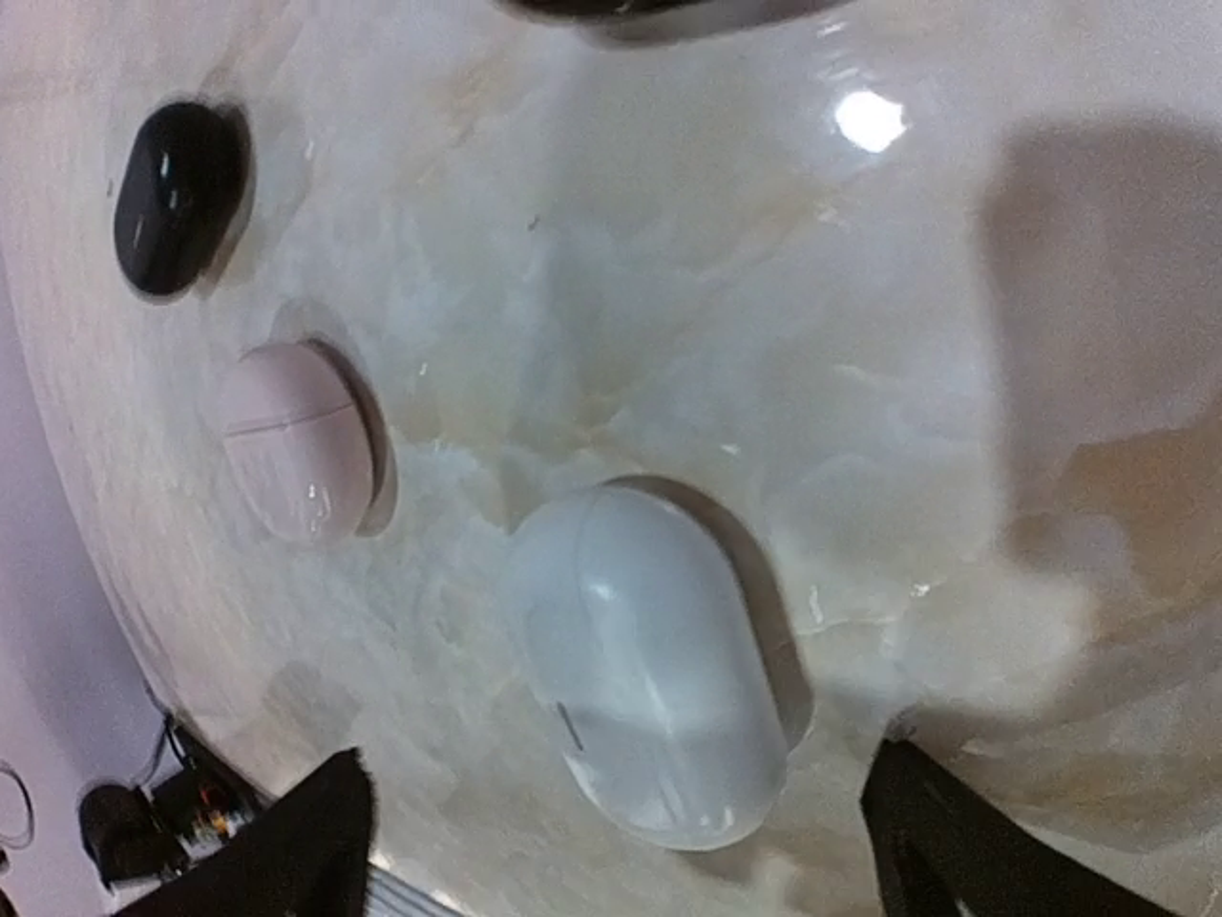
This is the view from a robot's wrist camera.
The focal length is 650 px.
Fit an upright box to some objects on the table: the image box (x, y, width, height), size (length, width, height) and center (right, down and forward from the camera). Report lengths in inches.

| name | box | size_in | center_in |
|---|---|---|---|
| white computer mouse | [504, 485, 283, 365] | [2.5, 1.4, 0.8] | [0.3, 1.4, 4.0] |

